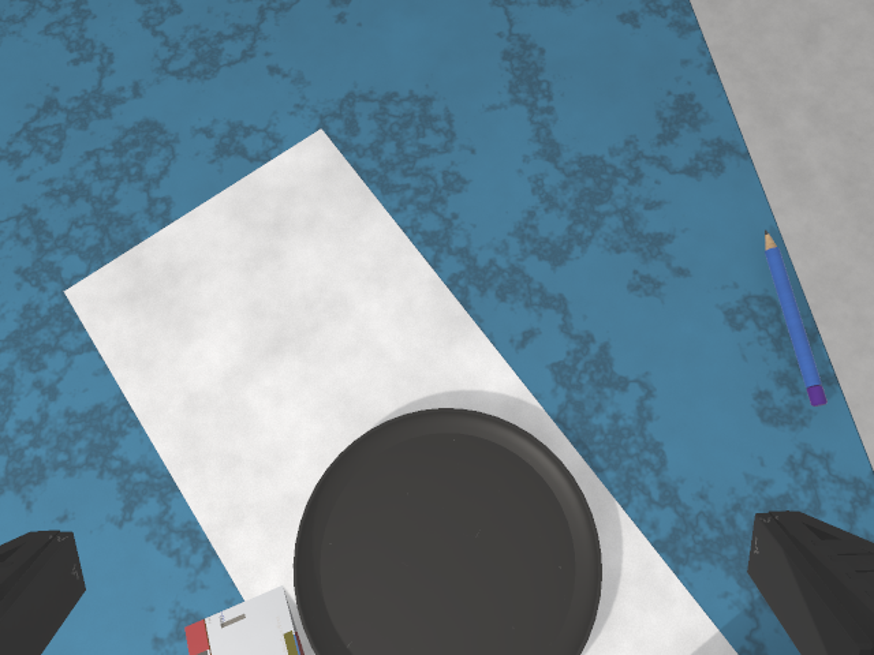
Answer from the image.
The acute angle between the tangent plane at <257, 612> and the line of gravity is 76 degrees.
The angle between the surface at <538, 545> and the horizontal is 0 degrees.
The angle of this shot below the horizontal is 72 degrees.
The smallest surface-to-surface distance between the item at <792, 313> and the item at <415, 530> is 14.9 cm.
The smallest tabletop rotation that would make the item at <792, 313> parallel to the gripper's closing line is 84 degrees.
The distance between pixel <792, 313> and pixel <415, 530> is 26.4 cm.
